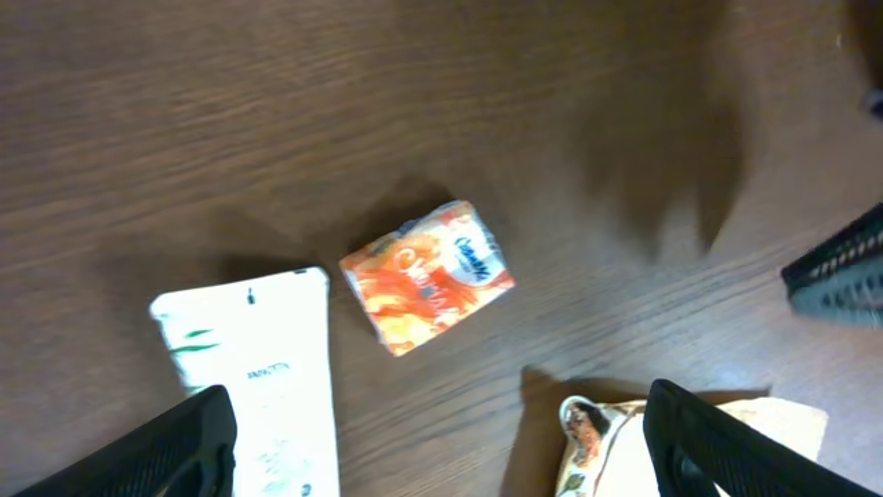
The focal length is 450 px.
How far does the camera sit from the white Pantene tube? I'd say 0.194 m.
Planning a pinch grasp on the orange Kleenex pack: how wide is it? That'd be about 0.074 m.
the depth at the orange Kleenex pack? It's roughly 0.220 m from the lens.
